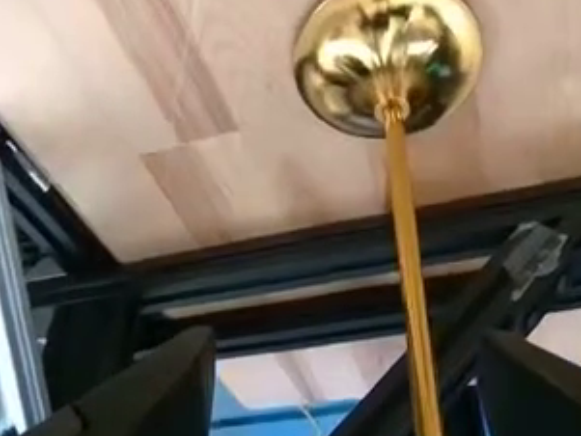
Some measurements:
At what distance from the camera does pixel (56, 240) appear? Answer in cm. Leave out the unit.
30.2
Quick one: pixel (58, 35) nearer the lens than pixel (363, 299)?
Yes
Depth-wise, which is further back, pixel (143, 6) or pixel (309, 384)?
pixel (309, 384)
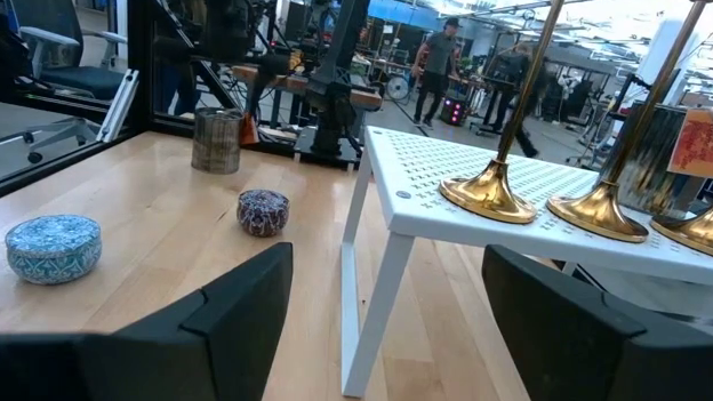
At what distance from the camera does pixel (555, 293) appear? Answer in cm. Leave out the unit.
7.4
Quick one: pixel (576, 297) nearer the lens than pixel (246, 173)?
Yes
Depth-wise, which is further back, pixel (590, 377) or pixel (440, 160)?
pixel (440, 160)
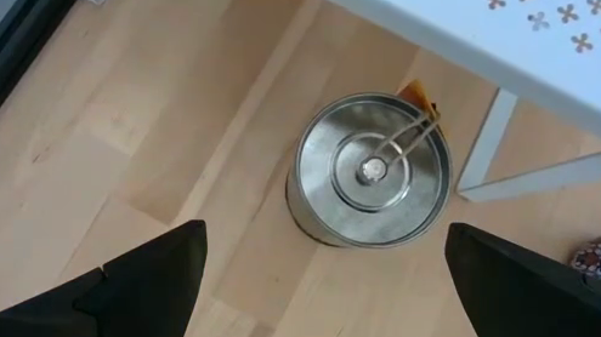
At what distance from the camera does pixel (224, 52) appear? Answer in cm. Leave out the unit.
29.1
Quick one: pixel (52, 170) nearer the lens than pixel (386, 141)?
No
